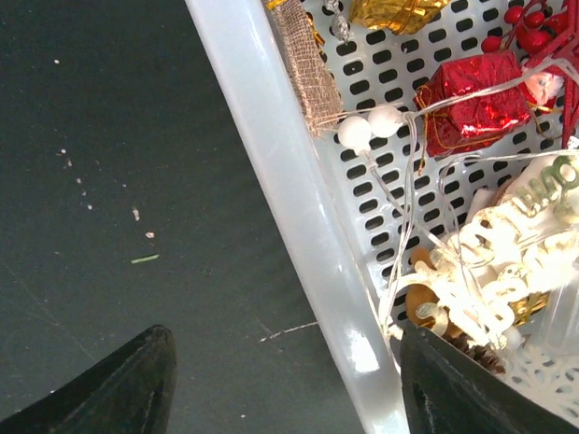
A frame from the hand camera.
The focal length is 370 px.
Pick the farther one: the point at column 20, row 10 or the point at column 335, row 336.
the point at column 20, row 10

From the camera, how far is the gold gift at column 398, row 8, in inches?
I'd estimate 5.9 in.

How far do you reckon the point at column 59, row 167 is from the red foil gift at column 476, row 102, in inches?
That's roughly 7.2 in.

Determine whether the red foil gift at column 476, row 102 is positioned farther from the camera than the point at column 274, row 304.
No

The point at column 277, row 377 is less than 3.7 in from camera, true?
No

What's the 3D distance the point at column 277, row 377 to the point at column 2, row 163, in inches?
Just about 6.7 in.

